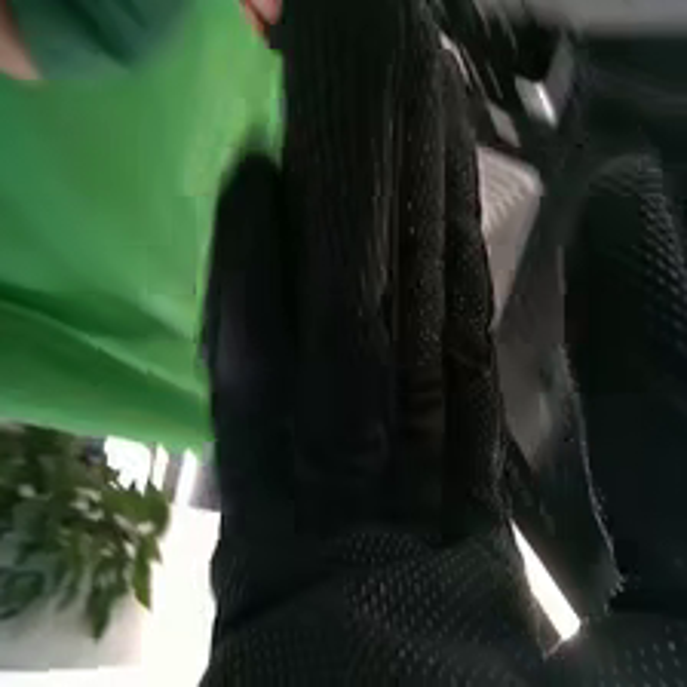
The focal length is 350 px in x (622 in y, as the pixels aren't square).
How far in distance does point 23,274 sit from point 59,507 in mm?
1546

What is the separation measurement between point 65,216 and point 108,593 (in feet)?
5.894

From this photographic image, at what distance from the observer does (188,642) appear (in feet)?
8.343

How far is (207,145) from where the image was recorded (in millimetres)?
1116

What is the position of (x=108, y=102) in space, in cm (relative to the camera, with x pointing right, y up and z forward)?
(-67.1, 37.8, 96.8)

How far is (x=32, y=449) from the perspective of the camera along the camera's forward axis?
2067 millimetres

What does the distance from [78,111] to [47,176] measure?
0.134 metres

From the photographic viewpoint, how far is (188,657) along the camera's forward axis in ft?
8.197

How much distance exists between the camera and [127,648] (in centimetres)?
221.8

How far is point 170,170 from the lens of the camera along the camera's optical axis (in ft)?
3.553

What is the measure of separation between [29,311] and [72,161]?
0.971 feet

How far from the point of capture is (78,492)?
2.196 meters

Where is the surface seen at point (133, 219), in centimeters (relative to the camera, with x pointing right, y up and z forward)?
(-66.8, 21.4, 107.6)

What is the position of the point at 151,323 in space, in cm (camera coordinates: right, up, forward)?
(-66.5, 3.4, 117.5)

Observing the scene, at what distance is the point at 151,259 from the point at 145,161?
181mm

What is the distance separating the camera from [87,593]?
212.6 centimetres

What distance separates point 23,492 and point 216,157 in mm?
1868

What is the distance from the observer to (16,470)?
1.989 meters
